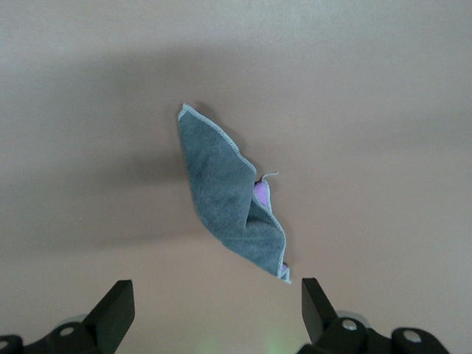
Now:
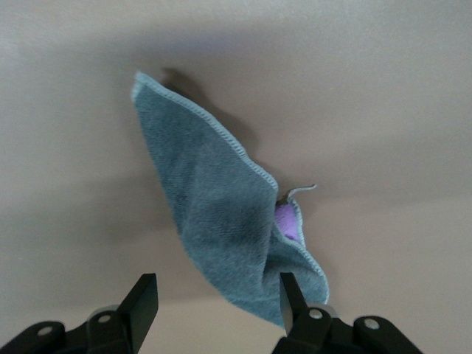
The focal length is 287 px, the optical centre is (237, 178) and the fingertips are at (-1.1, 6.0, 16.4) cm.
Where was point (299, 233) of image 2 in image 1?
[268, 202]
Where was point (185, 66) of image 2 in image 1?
[208, 101]
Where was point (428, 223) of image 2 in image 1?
[347, 197]
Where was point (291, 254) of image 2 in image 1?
[263, 215]
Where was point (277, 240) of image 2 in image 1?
[255, 205]
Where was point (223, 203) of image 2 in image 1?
[224, 179]
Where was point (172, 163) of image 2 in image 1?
[196, 155]
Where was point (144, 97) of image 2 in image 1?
[186, 117]
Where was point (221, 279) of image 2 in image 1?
[221, 226]
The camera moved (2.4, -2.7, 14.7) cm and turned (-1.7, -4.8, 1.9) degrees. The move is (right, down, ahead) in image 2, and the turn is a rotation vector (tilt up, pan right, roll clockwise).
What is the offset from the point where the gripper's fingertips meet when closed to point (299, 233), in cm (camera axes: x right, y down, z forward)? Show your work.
Same point in image 1: (268, 202)
Lens distortion: small
With the camera's turn undone = (268, 202) rotated by (1.7, 4.8, -1.9) degrees = (293, 192)
Disparity in y = 192 - 233 = -41 px
Pixels from centre = 192 - 178 = 14 px
Depth = (focal length * move down - pixels from centre * move ahead) / disparity = (287 * (-2.7) - 14 * 14.7) / (-41) = (-774.9 - 205.8) / (-41) = -980.7 / (-41) = 23.9 cm
Right of the camera = (x - centre x) * depth / focal length = (299 - 237) * 23.9 / 287 = 5.2 cm
Down from the camera = (y - centre y) * depth / focal length = (233 - 178) * 23.9 / 287 = 4.6 cm
From the fingertips = (right, down, depth) - fingertips = (5.2, 4.6, 23.9) - (-1.1, 6.0, 16.4) = (6.3, -1.4, 7.5) cm
Between the fingers? no
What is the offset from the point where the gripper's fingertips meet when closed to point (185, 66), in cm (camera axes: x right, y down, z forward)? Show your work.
Same point in image 1: (208, 101)
Lens distortion: small
With the camera's turn undone = (208, 101) rotated by (1.7, 4.8, -1.9) degrees = (229, 93)
Disparity in x = 229 - 185 = 44 px
Pixels from centre = 229 - 237 = -8 px
Depth = (focal length * move right - pixels from centre * move ahead) / disparity = (287 * 2.4 - (-8) * 14.7) / 44 = (688.8 - (-117.6)) / 44 = 806.4 / 44 = 18.3 cm
Right of the camera = (x - centre x) * depth / focal length = (185 - 237) * 18.3 / 287 = -3.3 cm
Down from the camera = (y - centre y) * depth / focal length = (66 - 178) * 18.3 / 287 = -7.1 cm
From the fingertips = (right, down, depth) - fingertips = (-3.3, -7.1, 18.3) - (-1.1, 6.0, 16.4) = (-2.2, -13.1, 1.9) cm
Between the fingers? no
